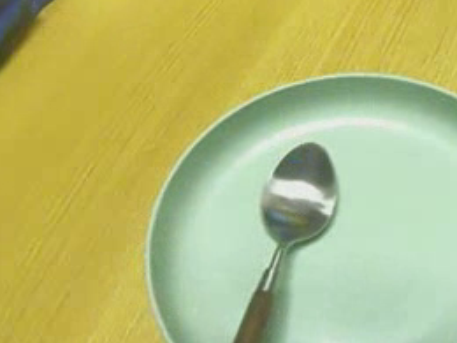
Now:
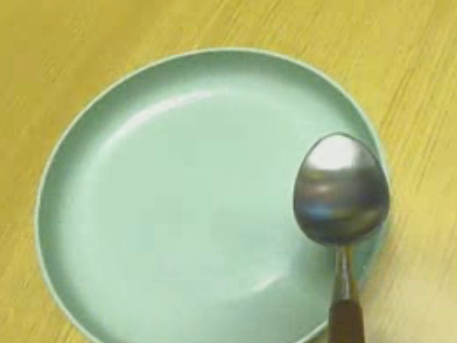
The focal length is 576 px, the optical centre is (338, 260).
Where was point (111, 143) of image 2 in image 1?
[229, 176]
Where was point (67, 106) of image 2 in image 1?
[171, 136]
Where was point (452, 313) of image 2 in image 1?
out of view
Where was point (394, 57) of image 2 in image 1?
out of view
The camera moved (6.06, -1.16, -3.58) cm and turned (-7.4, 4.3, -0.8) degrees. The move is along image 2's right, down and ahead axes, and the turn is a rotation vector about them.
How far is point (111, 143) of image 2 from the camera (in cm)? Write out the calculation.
In image 1: (229, 176)
Lens distortion: too large to triangulate
Depth by eye ≈ 33.8 cm
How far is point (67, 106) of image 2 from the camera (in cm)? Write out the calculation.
In image 1: (171, 136)
Lens distortion: too large to triangulate
Depth by eye ≈ 36.2 cm
